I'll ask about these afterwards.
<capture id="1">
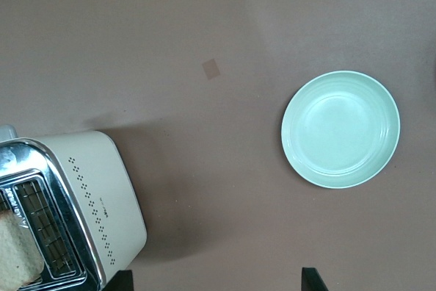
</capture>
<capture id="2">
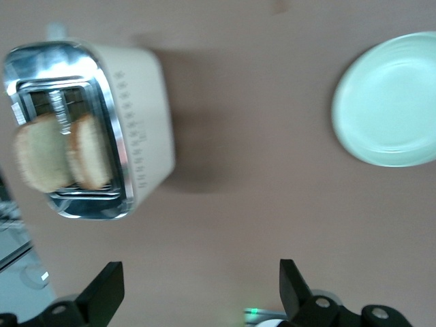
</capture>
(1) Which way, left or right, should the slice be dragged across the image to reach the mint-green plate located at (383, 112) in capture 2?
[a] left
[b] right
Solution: [b]
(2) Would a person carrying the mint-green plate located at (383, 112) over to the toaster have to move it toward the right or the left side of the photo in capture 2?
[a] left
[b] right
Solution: [a]
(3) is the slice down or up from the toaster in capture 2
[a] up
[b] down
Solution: [b]
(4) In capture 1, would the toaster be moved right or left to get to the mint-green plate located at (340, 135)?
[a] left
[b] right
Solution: [b]
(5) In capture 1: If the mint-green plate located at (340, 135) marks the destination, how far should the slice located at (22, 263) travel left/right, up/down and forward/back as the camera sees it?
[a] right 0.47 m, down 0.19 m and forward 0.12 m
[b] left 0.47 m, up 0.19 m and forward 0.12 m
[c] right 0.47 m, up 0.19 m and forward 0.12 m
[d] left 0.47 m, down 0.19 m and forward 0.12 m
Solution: [c]
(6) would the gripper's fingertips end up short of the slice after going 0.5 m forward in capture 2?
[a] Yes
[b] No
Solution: [b]
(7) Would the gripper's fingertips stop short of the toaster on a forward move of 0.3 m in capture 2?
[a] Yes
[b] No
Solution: [b]
